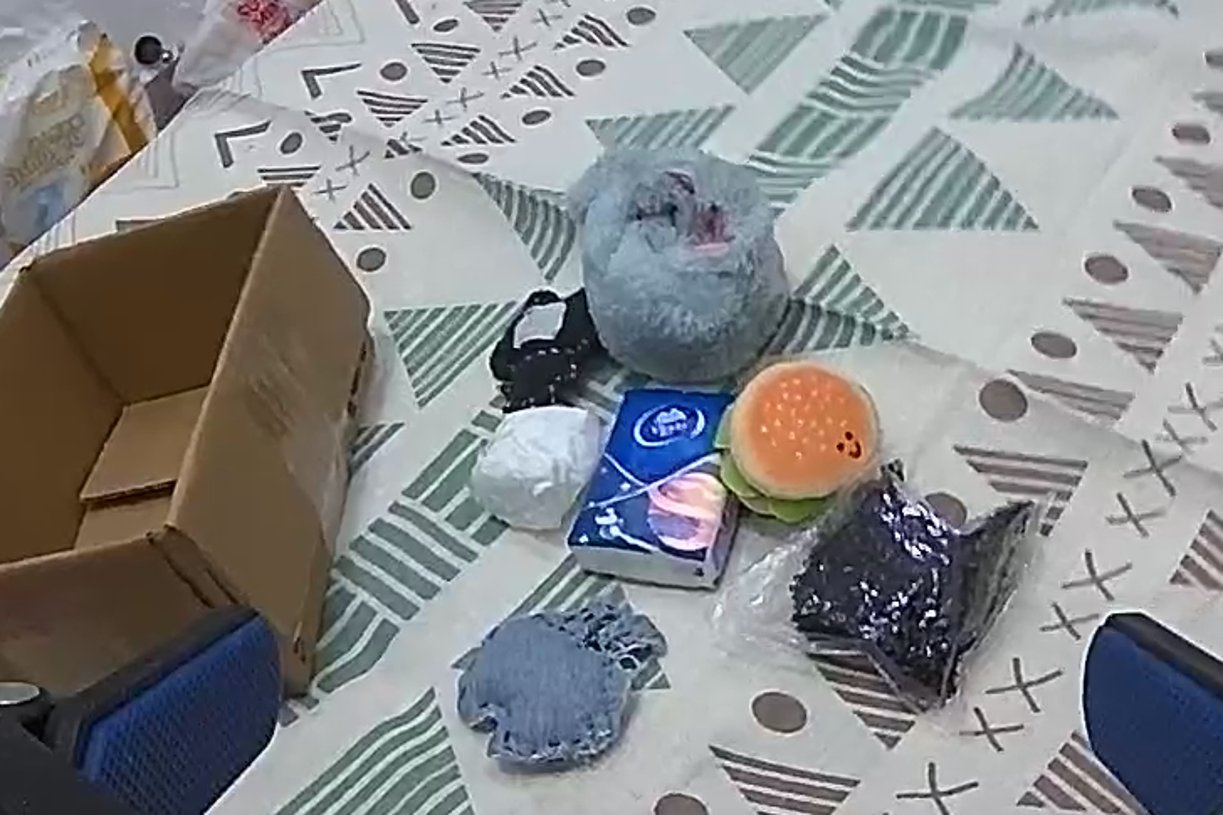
Select the object that is smaller in real life: the grey fluffy plush or the burger toy. -> The burger toy
What is the camera-frame offset (left/right, up/down, forward/back) of the burger toy located at (x=800, y=436) relative to the blue tissue pack located at (x=661, y=484)? A rough figure will do. -> Right by 5 centimetres, then up by 2 centimetres, then back by 1 centimetre
Horizontally in the photo, is the path from the burger toy to the white ball to the right or to the left? -> Left
To get to the grey fluffy plush, does the white ball need to travel up or down in the frame? -> Up
